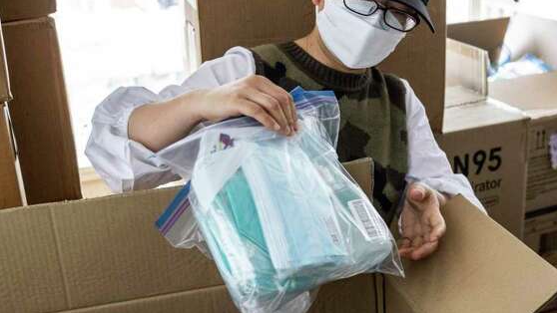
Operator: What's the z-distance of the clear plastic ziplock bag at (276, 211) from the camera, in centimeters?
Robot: About 138.2 cm.
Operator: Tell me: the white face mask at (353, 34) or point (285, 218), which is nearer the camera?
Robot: Point (285, 218).
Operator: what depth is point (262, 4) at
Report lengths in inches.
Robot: About 81.5 in.
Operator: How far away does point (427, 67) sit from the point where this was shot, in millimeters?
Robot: About 2276 mm.
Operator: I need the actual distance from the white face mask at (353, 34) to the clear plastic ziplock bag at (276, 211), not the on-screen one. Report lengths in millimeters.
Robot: About 564 mm.
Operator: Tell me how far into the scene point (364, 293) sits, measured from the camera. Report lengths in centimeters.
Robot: About 169.3 cm.
